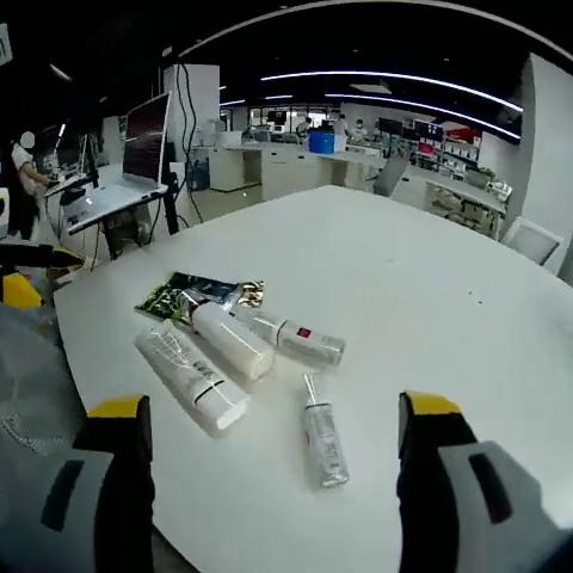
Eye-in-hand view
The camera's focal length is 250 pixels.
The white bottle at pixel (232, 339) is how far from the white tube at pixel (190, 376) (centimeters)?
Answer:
6.5cm.
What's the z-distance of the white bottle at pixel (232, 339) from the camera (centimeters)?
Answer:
28.2cm.
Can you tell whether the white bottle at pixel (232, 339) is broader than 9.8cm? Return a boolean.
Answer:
False
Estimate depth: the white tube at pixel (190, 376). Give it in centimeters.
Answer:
24.5cm.
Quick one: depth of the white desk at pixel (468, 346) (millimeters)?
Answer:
301mm.
